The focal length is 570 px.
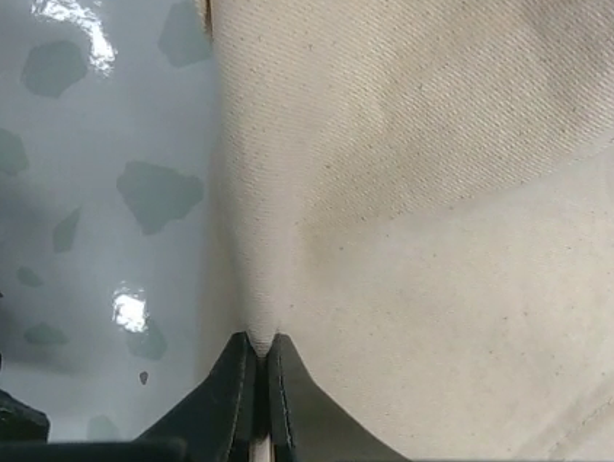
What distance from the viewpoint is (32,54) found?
0.531 feet

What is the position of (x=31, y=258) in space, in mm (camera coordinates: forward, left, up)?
(175, 87, -9)

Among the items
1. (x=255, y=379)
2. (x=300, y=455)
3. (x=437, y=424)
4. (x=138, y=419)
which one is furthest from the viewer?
(x=437, y=424)

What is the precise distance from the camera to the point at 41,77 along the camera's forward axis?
16.4cm

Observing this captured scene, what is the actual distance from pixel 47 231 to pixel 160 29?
0.071m

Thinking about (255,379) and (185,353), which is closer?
(255,379)

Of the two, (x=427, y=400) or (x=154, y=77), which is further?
(x=427, y=400)

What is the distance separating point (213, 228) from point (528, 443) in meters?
0.179

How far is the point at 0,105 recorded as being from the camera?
6.36 inches

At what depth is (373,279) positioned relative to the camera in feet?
0.628

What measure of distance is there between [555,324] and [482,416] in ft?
0.162

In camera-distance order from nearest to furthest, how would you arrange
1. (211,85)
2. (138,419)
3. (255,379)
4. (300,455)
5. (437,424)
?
(300,455), (255,379), (211,85), (138,419), (437,424)

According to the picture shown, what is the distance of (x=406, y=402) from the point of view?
0.220 meters

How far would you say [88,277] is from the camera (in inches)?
7.26

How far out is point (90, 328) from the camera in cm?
18.9

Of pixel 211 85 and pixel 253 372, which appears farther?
pixel 211 85

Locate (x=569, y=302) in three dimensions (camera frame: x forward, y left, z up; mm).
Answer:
(246, -110, -30)

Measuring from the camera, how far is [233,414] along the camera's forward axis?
0.090 m

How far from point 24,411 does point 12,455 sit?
0.429 ft

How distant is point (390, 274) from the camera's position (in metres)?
0.195

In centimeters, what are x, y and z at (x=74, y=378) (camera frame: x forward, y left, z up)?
(19.1, 8.1, -5.1)

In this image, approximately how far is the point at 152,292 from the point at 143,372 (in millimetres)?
31

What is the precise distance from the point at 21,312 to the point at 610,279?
0.776 feet
